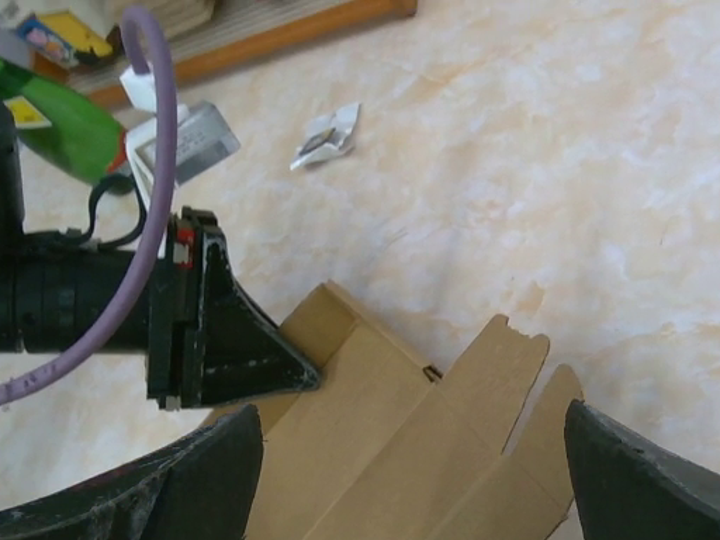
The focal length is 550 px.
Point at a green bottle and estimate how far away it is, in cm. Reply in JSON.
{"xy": [73, 134], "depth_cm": 47.7}
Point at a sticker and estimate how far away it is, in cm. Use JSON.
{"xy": [27, 116], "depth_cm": 44.9}
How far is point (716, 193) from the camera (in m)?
0.309
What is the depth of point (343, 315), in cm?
35.9
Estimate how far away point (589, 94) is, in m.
0.365
